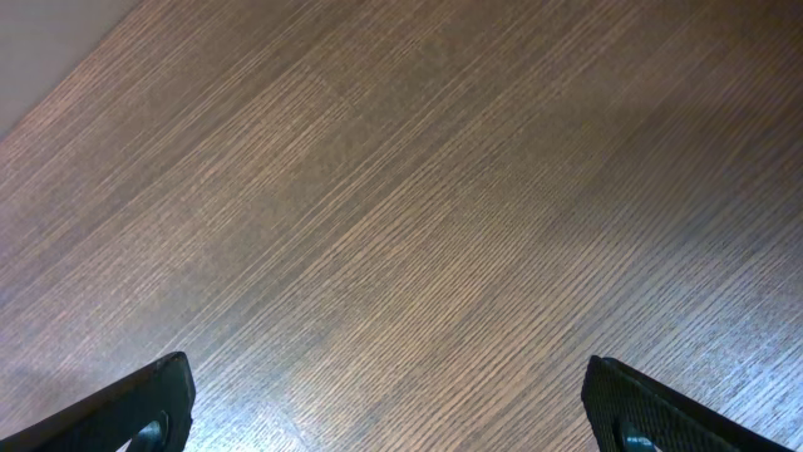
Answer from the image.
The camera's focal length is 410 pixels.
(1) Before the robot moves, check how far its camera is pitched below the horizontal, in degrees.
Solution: 79 deg
